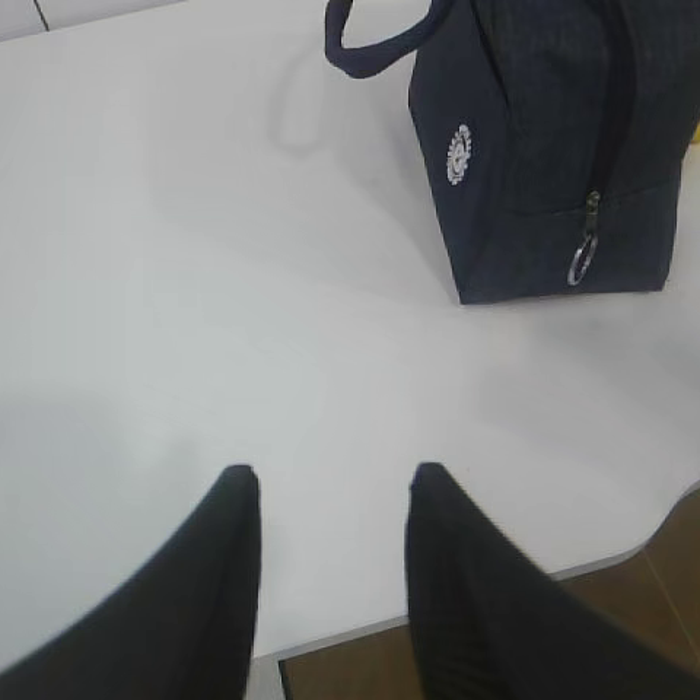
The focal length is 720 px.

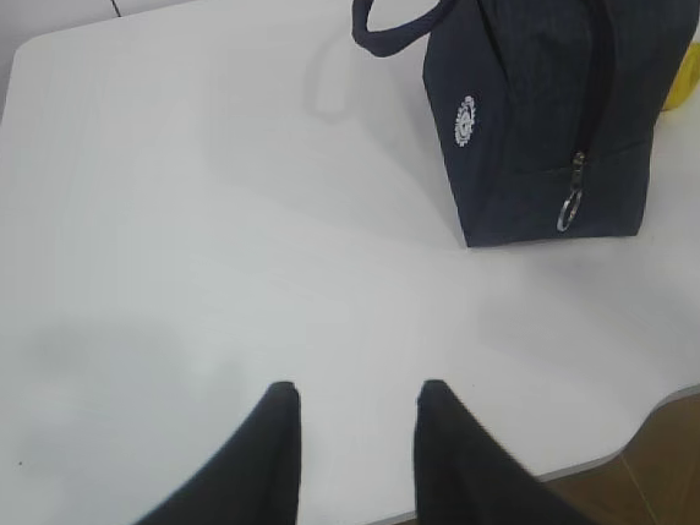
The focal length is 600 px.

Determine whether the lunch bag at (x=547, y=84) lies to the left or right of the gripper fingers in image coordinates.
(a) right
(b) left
a
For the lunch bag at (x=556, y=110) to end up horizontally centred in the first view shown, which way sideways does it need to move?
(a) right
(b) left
b
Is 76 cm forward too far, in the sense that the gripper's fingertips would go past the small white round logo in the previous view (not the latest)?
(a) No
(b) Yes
b
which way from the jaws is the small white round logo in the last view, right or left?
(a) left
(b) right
b
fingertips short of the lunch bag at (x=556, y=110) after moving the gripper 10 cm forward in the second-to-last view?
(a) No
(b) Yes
b
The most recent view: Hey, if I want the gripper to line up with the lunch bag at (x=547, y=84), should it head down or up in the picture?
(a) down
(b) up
b
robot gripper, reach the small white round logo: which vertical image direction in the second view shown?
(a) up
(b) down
a
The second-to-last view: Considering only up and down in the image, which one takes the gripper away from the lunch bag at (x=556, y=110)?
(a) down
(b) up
a
